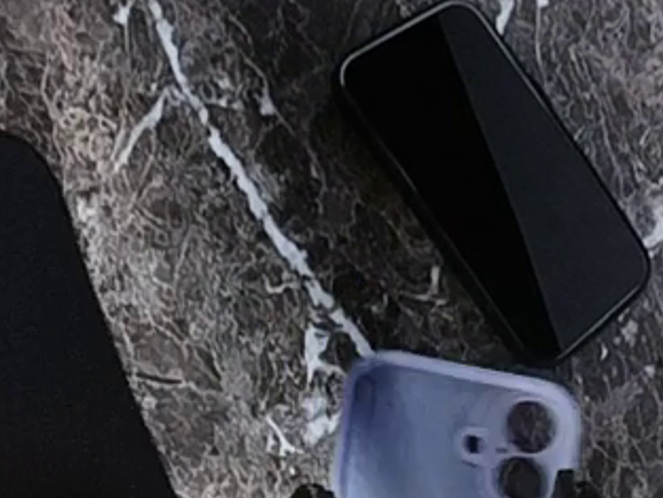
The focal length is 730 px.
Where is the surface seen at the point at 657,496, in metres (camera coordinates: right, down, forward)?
(0.138, 0.113, 0.285)

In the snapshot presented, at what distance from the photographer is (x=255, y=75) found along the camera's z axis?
0.284 meters

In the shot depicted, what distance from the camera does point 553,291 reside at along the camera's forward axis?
28.1 centimetres

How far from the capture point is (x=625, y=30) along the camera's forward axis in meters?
0.318

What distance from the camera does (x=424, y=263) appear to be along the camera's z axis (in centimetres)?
28.4

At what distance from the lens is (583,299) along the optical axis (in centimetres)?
28.2

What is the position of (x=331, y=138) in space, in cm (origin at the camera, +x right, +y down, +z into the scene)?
(0.0, -4.4, 28.6)

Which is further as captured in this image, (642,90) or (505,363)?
(642,90)

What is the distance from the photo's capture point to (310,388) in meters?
0.270

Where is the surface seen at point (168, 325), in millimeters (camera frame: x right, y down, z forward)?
(-60, 29, 265)

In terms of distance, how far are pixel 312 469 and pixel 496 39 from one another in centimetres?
18.9

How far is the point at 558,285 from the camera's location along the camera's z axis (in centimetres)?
28.2

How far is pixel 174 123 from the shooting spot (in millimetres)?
276

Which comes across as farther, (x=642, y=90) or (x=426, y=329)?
(x=642, y=90)

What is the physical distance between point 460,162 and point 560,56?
3.10 inches

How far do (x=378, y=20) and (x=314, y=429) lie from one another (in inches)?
6.65

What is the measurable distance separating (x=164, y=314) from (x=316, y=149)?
8.7 cm

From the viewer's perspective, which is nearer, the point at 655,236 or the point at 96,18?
the point at 96,18

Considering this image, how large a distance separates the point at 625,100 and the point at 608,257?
0.262 ft

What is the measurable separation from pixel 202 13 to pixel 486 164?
0.131 metres

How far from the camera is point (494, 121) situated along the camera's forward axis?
28.7 cm
